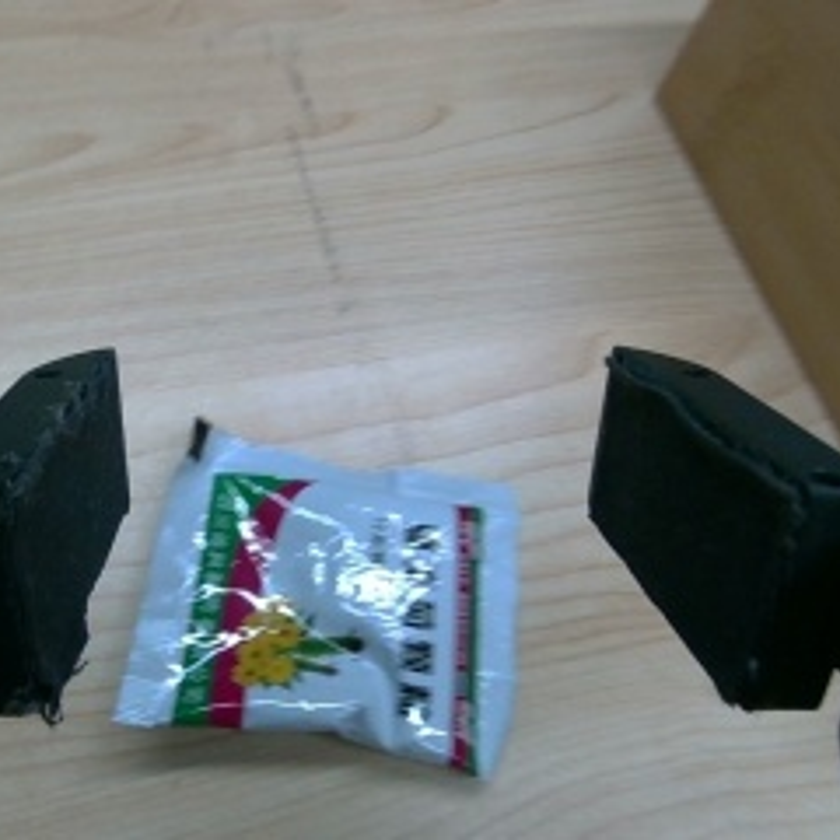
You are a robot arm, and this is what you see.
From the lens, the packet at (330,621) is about 16 centimeters away.
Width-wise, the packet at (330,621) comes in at 8 centimeters.
